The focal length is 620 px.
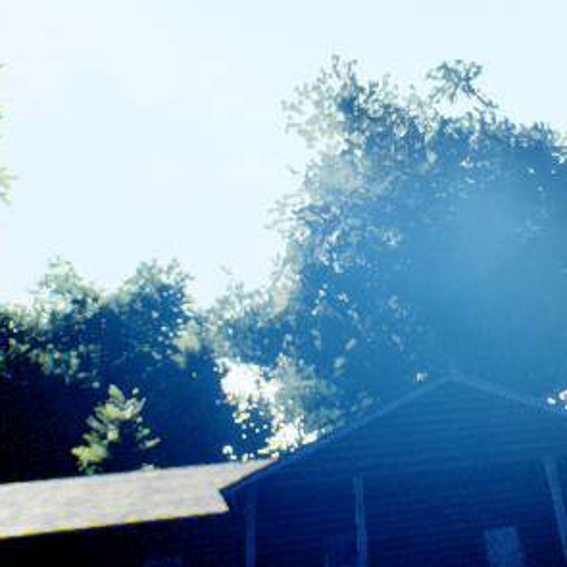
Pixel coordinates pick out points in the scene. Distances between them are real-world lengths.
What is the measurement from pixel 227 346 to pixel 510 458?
74.0ft

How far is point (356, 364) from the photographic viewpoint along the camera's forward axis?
29.6 m

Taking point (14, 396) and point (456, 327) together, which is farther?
point (14, 396)

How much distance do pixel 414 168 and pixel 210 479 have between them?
18730mm

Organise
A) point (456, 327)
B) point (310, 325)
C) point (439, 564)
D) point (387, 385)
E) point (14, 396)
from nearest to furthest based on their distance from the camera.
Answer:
point (439, 564) < point (387, 385) < point (310, 325) < point (456, 327) < point (14, 396)

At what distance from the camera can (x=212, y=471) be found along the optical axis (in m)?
24.3

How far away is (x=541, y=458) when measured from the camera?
15.9m

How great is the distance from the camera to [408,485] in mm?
18292

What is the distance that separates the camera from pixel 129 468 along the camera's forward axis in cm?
4604

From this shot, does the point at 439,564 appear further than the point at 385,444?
Yes

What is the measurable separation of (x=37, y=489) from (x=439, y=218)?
20.0m

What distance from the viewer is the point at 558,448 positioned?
15.7m

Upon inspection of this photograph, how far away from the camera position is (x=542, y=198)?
125 ft

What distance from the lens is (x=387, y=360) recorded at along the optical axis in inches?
1143

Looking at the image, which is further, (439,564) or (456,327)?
(456,327)

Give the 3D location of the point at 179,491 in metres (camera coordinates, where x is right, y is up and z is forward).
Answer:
(-2.98, -6.45, 21.82)

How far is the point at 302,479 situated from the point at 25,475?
4906 cm

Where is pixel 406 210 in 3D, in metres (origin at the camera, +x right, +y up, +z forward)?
(6.40, 3.71, 30.85)

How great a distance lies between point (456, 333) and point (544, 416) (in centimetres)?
1540

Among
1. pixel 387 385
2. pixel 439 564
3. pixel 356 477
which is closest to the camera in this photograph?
pixel 356 477

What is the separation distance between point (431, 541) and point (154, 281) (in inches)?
2515

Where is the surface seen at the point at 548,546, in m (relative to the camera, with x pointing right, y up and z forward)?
(8.48, -8.33, 19.44)

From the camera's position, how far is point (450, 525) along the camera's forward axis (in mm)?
19783
